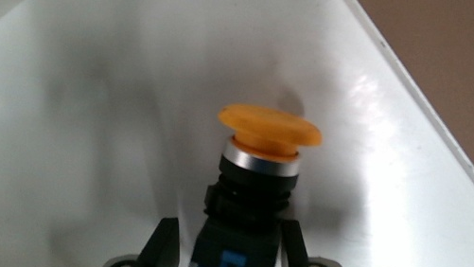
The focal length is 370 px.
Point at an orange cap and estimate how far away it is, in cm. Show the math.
Position in the image: (269, 133)
Edges: (220, 118), (310, 145)
Span in the image = √((310 − 220)² + (145 − 118)²) = 94 px
True span ≈ 3.4 cm
Distance from the camera = focal length × true span ÷ span in the image = 370 × 3.4 ÷ 94 = 13.4 cm
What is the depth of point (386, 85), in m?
0.152
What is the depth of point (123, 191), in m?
0.168
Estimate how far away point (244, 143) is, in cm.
13.5
